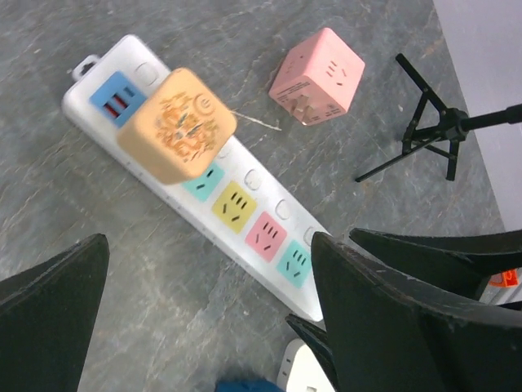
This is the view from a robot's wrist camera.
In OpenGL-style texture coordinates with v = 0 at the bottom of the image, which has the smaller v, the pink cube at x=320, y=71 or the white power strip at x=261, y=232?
The white power strip
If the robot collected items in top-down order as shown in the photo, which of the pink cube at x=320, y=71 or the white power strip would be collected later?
The white power strip
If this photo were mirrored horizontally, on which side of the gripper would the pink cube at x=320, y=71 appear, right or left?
Left
